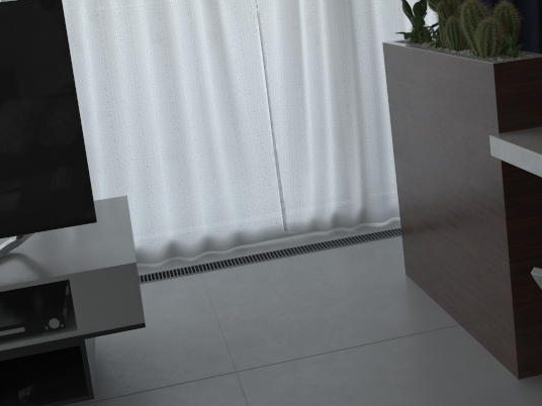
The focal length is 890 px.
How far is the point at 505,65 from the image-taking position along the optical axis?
2483 mm

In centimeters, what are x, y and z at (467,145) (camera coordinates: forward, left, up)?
(278, -62, 18)

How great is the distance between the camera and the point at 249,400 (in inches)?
112

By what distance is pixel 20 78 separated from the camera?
2.67 m

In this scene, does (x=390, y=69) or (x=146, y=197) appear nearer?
(x=390, y=69)

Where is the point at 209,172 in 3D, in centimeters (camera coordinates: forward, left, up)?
(419, 28, 15)

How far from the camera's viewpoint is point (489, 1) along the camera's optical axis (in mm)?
4177

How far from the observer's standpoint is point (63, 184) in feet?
9.07

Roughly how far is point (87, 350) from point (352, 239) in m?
1.79

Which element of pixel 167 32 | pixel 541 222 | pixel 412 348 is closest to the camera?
pixel 541 222

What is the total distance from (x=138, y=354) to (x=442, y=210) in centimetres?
120

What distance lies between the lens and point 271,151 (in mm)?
4231

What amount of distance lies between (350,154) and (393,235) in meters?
0.44

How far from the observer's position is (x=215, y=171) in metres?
4.19

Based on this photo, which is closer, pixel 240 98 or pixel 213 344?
pixel 213 344

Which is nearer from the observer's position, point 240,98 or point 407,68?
point 407,68

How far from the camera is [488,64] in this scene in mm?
2504

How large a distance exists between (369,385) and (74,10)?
2138mm

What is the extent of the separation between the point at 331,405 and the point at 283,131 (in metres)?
1.78

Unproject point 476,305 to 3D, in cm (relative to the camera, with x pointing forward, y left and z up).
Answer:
(296, -68, -34)

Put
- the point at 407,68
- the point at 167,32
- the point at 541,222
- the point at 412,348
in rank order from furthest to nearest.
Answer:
the point at 167,32 > the point at 407,68 > the point at 412,348 > the point at 541,222

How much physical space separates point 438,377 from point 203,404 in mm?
730

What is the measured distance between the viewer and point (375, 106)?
4.26m
